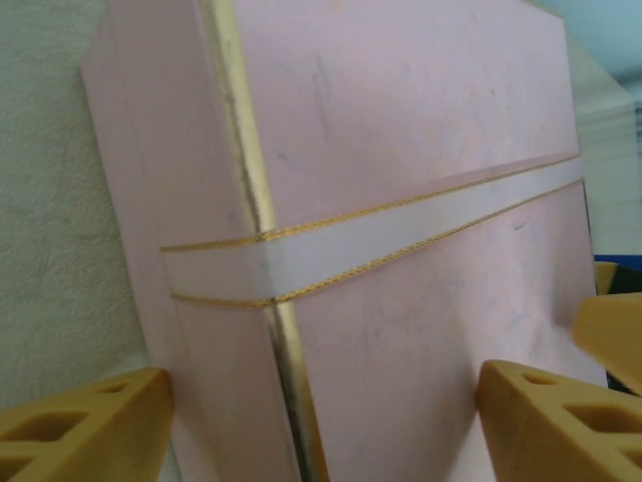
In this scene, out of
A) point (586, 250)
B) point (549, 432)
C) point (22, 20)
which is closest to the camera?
point (549, 432)

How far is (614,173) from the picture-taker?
18.19 inches

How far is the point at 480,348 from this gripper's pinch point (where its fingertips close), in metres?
0.040

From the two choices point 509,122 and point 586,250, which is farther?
point 586,250

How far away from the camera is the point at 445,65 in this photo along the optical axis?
89mm

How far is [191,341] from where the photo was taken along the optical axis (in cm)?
7.8

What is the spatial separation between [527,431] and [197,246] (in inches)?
2.73

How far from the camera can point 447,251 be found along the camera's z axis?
87 mm

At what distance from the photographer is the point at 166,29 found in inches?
2.47

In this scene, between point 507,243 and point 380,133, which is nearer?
point 380,133

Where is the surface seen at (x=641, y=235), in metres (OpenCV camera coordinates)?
(0.449, -0.004, 0.534)

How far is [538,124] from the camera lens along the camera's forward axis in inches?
4.93

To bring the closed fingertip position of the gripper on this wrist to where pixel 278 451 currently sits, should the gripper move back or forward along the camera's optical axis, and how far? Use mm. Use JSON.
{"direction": "back", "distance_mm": 33}

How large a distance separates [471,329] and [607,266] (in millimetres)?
148

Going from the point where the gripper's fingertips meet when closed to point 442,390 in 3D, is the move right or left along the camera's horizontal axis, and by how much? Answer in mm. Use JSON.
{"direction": "right", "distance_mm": 26}

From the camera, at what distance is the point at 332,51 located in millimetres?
65

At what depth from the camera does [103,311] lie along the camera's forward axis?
0.101 m

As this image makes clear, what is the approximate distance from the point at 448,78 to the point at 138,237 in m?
0.080

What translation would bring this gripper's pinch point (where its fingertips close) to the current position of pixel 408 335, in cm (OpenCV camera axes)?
(1.7, -1.5, -1.7)

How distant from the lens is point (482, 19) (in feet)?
0.332

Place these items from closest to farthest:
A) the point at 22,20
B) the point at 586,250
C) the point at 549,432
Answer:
the point at 549,432 < the point at 22,20 < the point at 586,250

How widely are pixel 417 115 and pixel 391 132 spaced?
1.0 cm

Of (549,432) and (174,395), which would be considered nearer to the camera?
(549,432)

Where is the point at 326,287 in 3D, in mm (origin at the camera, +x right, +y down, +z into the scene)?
(2, 8, 62)

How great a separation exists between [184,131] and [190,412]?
63 mm

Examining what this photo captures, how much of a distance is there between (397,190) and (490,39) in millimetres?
61

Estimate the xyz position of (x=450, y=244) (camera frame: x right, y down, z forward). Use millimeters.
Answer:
(30, 1, 88)
